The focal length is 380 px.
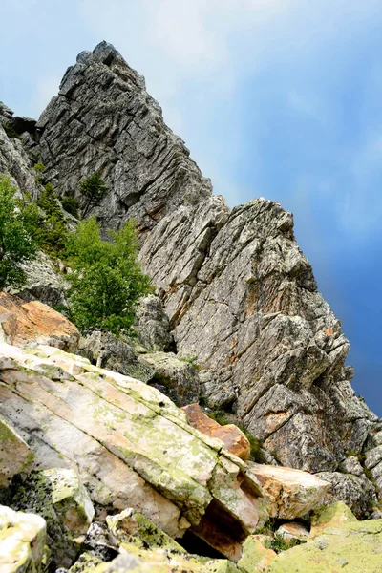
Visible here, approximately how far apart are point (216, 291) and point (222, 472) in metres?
44.6

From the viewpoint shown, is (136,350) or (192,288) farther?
(192,288)

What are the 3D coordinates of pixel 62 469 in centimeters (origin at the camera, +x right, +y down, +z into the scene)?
(-331, 471, 976)

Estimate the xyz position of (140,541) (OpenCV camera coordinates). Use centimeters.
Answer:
(-123, 627, 930)

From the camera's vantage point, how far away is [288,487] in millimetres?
25266

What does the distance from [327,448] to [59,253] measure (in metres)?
46.3

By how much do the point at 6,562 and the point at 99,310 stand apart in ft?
99.5

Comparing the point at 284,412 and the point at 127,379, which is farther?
the point at 284,412

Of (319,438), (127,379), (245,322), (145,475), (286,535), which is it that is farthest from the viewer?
(245,322)

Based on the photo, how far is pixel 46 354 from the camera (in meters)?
14.9

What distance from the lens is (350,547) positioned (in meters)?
16.0

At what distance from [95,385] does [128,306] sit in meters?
23.3

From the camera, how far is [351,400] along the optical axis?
1970 inches

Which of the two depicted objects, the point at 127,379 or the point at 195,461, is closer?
the point at 195,461

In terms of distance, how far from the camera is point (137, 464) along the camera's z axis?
38.4 ft

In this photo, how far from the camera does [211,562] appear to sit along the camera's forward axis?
9.30m

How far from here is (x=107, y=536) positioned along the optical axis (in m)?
8.33

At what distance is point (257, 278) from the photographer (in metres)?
54.2

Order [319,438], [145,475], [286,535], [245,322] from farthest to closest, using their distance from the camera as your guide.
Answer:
[245,322] → [319,438] → [286,535] → [145,475]

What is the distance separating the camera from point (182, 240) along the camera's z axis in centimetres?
6900

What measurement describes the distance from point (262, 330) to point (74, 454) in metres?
39.2

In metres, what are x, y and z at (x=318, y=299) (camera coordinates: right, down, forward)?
(19.22, 1.94, 57.12)

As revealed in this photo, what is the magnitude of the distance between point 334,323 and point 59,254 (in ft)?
141
